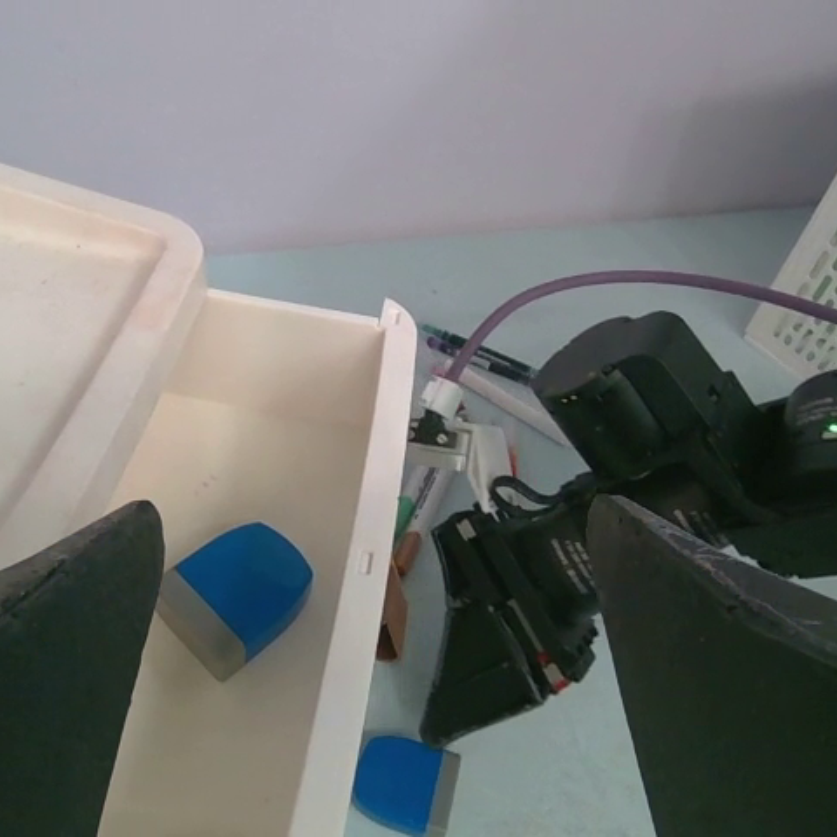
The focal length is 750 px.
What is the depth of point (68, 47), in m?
0.556
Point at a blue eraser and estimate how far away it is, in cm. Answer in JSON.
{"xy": [236, 588], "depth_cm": 28.0}
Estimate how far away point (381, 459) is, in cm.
27.2
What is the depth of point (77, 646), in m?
0.109
